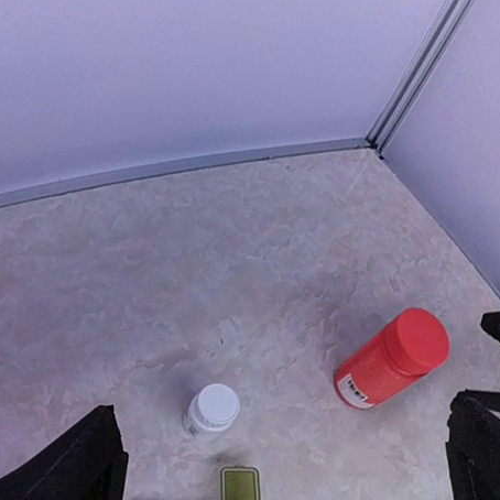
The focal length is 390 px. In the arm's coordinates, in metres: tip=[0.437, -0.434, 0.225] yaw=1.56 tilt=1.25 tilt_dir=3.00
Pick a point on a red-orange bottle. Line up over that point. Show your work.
Red-orange bottle: pixel (412, 346)
Spot straight below the gripper: (184, 495)
Offset right in the picture ≈ 0.141 m
Offset up in the picture ≈ 0.098 m
Picture right, in the arm's axes = (cos(yaw), sin(yaw)) = (cos(1.56), sin(1.56)) = (0.011, 1.000)
Picture up, in the arm's axes = (-sin(yaw), cos(yaw)) = (-1.000, 0.011)
Move = offset right × picture right + offset up × picture up = 0.141 × (0.011, 1.000) + 0.098 × (-1.000, 0.011) = (-0.096, 0.142) m
Goal = tip + move = (0.437, -0.434) + (-0.096, 0.142) = (0.341, -0.292) m
Distance to move = √((-0.096)² + 0.142²) = 0.171 m
Already lined up (within 0.02 m)? 0.171 ≥ 0.02, so no
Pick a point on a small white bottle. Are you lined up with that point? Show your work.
Small white bottle: pixel (214, 409)
Spot straight below the gripper: (184, 495)
Offset right in the picture ≈ 0.008 m
Offset up in the picture ≈ 0.055 m
Picture right, in the arm's axes = (cos(yaw), sin(yaw)) = (cos(1.56), sin(1.56)) = (0.011, 1.000)
Picture up, in the arm's axes = (-sin(yaw), cos(yaw)) = (-1.000, 0.011)
Move = offset right × picture right + offset up × picture up = 0.008 × (0.011, 1.000) + 0.055 × (-1.000, 0.011) = (-0.055, 0.009) m
Goal = tip + move = (0.437, -0.434) + (-0.055, 0.009) = (0.382, -0.425) m
Distance to move = √((-0.055)² + 0.009²) = 0.056 m
Lined up (within 0.02 m)? 0.056 ≥ 0.02, so no
